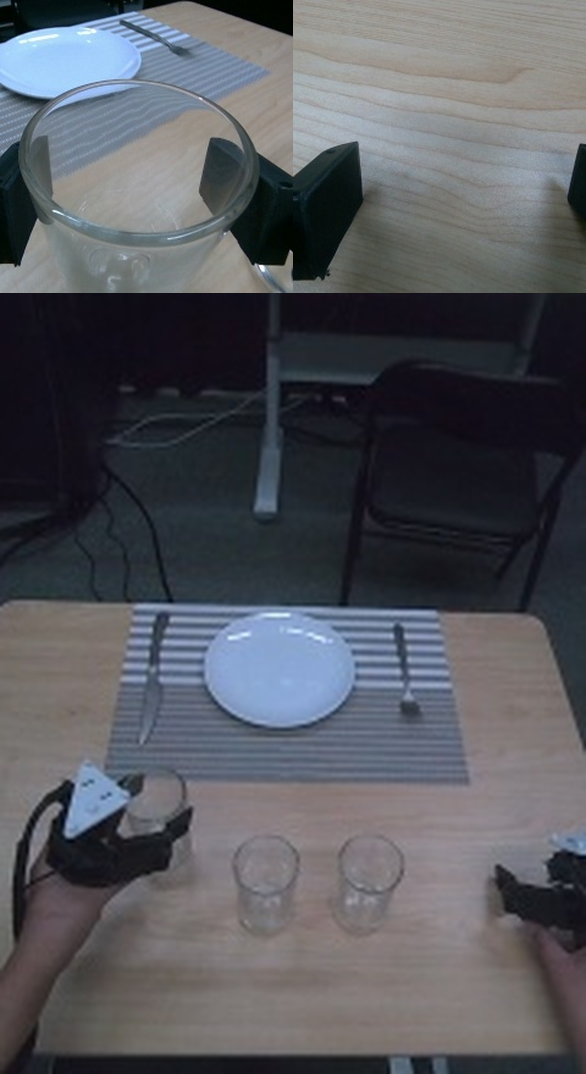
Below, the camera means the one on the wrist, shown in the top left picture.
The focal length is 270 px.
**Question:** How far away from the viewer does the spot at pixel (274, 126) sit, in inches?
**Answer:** 12.6 inches

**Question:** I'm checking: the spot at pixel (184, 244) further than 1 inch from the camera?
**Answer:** Yes

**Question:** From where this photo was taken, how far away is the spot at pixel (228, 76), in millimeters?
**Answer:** 392 millimeters

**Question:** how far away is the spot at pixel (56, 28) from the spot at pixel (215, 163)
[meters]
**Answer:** 0.402 meters

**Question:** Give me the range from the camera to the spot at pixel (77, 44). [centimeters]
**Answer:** 39.8 centimeters

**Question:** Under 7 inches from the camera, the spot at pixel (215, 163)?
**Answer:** Yes

